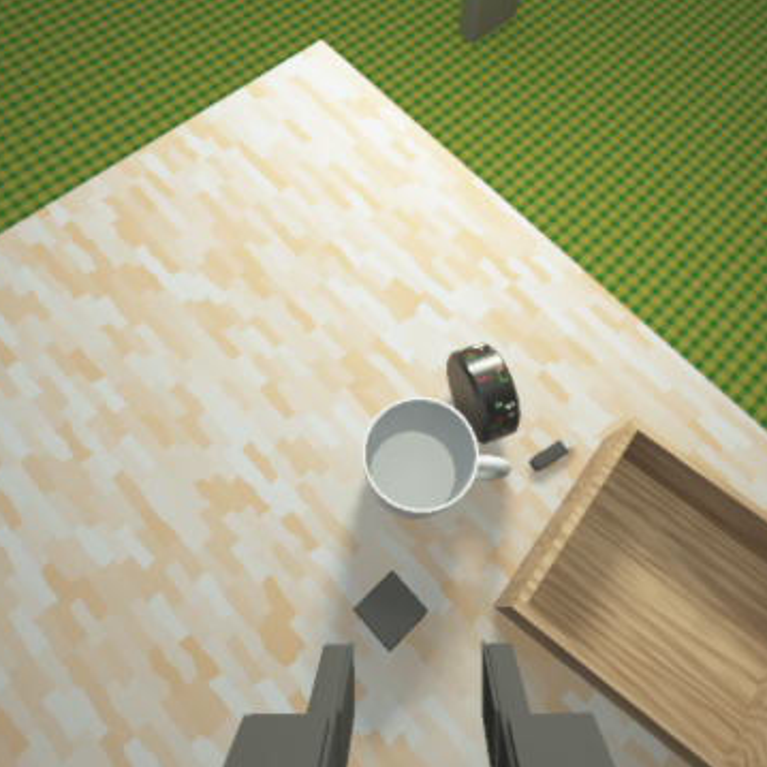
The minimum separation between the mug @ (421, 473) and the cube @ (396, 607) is 4.2 cm.
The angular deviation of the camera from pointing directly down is 19°.
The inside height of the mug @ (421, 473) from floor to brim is 8.0 cm.
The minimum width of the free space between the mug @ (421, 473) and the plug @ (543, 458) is 4.2 cm.
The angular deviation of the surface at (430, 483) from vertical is 90°.
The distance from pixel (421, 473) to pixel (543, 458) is 11.1 cm.
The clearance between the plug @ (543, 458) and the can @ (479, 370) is 3.4 cm.
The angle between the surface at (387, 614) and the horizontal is 0°.
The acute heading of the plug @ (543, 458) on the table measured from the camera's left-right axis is 31°.
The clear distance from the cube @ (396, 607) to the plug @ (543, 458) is 15.4 cm.
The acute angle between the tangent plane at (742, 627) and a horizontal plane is 0°.
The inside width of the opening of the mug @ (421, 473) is 8.5 cm.
